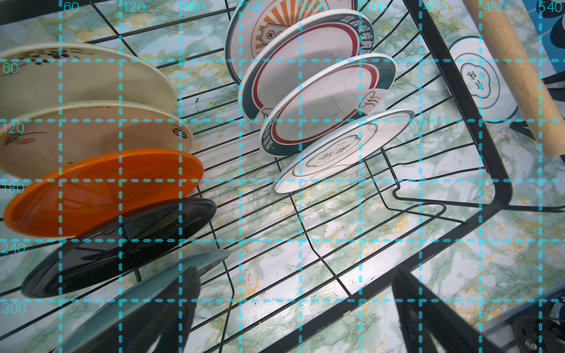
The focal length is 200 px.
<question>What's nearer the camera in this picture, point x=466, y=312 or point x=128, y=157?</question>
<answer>Point x=128, y=157</answer>
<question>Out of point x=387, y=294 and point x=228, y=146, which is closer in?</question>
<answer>Point x=387, y=294</answer>
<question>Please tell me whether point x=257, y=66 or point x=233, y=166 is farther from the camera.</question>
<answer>Point x=233, y=166</answer>
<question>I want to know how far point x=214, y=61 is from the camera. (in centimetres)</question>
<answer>33.4 centimeters</answer>
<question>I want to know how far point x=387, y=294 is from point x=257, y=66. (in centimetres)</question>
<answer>18.9 centimeters</answer>
